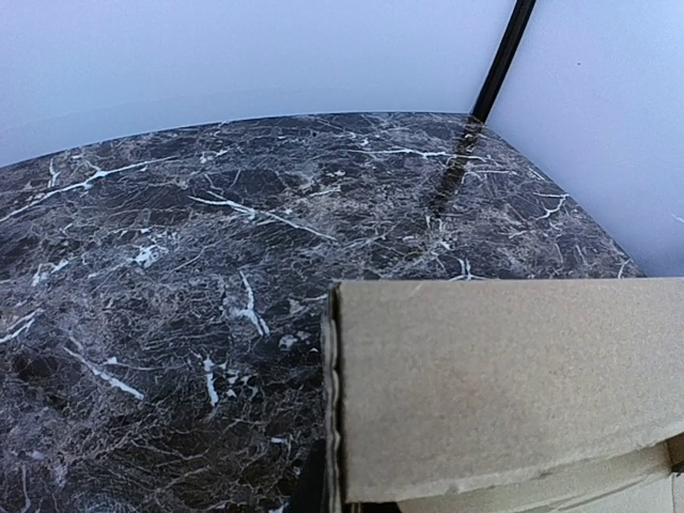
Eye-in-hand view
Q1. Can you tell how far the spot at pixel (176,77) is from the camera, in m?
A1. 0.453 m

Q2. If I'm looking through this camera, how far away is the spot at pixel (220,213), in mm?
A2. 377 mm

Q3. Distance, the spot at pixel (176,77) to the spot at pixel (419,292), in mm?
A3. 520 mm

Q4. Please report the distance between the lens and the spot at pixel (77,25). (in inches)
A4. 12.8 in

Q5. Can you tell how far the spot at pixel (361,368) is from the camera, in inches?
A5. 2.7 in

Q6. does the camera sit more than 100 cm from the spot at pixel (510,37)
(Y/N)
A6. N

